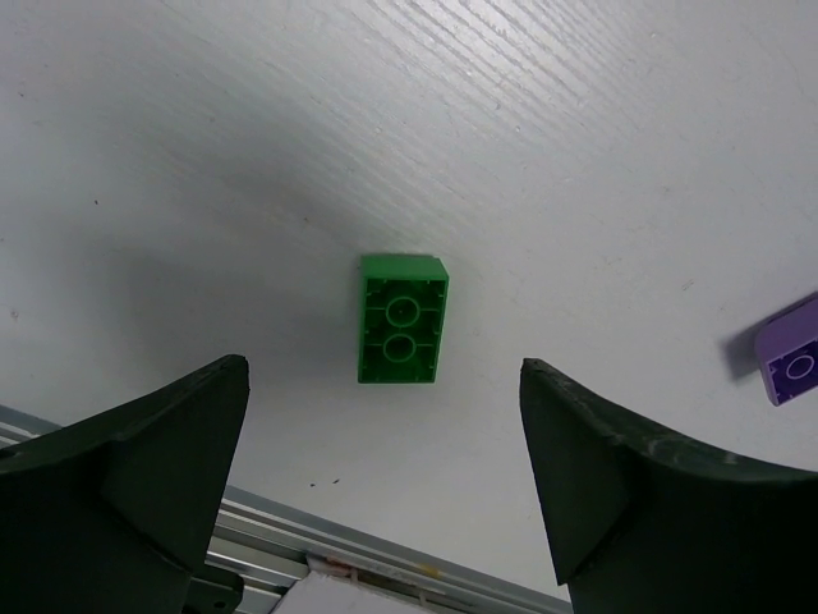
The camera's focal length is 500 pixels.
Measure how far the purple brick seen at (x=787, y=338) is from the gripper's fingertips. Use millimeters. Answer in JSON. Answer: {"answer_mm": 198}
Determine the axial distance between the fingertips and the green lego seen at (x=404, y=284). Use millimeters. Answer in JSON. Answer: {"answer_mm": 46}
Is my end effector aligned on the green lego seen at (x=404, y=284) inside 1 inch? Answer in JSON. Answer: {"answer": true}
